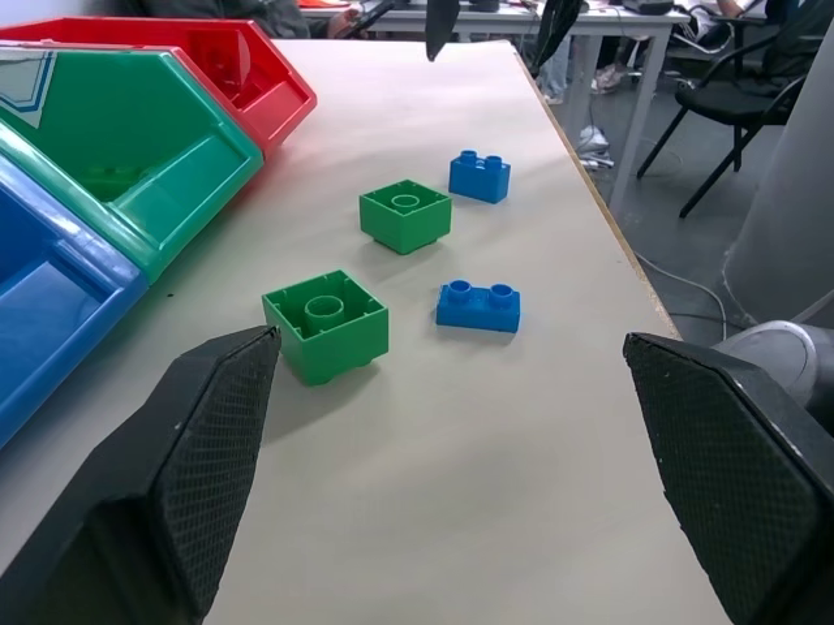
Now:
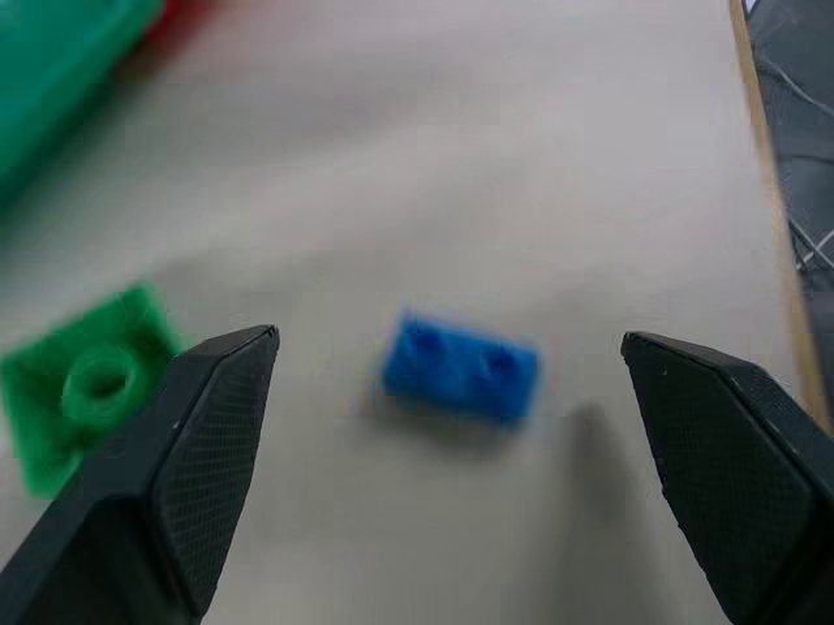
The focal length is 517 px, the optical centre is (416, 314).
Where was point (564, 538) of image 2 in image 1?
[583, 376]
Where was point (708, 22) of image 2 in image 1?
[586, 173]
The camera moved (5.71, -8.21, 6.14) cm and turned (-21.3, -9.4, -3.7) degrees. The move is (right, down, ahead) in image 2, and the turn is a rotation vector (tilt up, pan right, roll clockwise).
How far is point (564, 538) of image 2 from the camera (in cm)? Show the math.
In image 1: (583, 376)
Lens distortion: small
With the camera's turn undone = (583, 376) rotated by (21.3, 9.4, 3.7) degrees = (690, 193)
Shift in y = 193 - 538 = -345 px
Pixels from centre = 193 - 314 = -121 px
Depth = (focal length * move down - pixels from centre * move ahead) / shift = (517 * (-8.21) - (-121) * 6.14) / (-345) = (-4244.57 - (-742.94)) / (-345) = -3501.63 / (-345) = 10.1 cm
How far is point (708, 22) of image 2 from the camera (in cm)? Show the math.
In image 1: (586, 173)
Lens distortion: small
With the camera's turn undone = (586, 173) rotated by (21.3, 9.4, 3.7) degrees = (754, -75)
Shift in y = -75 - 22 = -97 px
Pixels from centre = -75 - 314 = -389 px
Depth = (focal length * move down - pixels from centre * move ahead) / shift = (517 * (-8.21) - (-389) * 6.14) / (-97) = (-4244.57 - (-2388.46)) / (-97) = -1856.11 / (-97) = 19.1 cm
